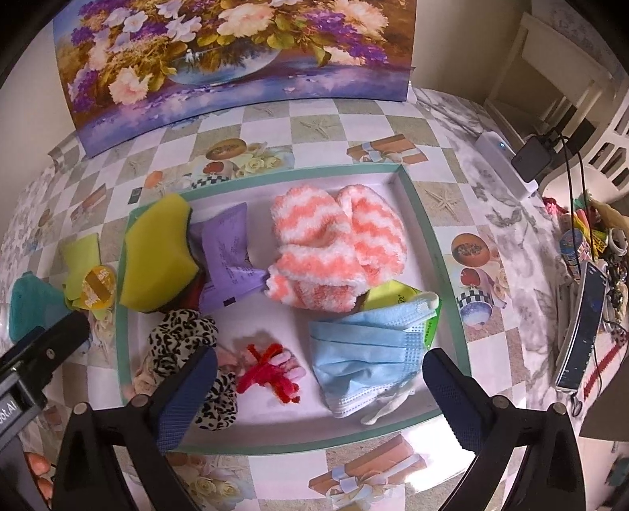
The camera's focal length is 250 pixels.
From the viewpoint of this photo, point column 144, row 262 is 16.3 centimeters away.
Between point column 333, row 195 and point column 152, row 323, the one more in the foreground is point column 152, row 323.
The estimated depth of point column 440, row 274 from the camera is 19.3 centimeters.
The distance between the lens and point column 335, row 444 is 13.5 centimeters.
